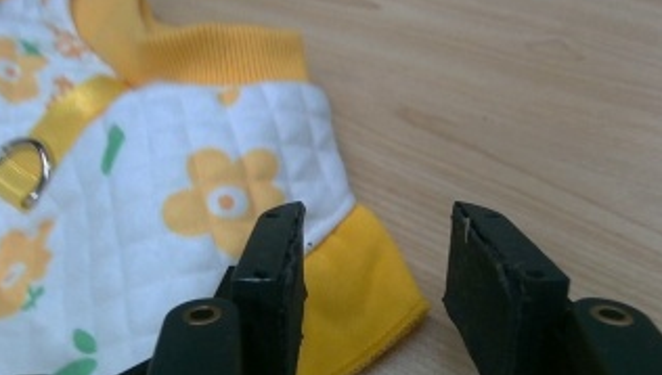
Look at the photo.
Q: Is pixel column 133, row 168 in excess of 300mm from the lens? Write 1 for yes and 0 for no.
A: 0
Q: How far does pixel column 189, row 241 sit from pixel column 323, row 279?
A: Roughly 35mm.
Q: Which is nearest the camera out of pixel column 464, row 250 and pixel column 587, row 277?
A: Closer: pixel column 464, row 250
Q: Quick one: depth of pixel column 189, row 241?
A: The camera is 106mm from pixel column 189, row 241.
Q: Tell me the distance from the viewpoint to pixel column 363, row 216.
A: 129mm, roughly.
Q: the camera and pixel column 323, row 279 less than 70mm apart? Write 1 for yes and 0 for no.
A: 0
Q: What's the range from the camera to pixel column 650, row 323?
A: That's 63mm.
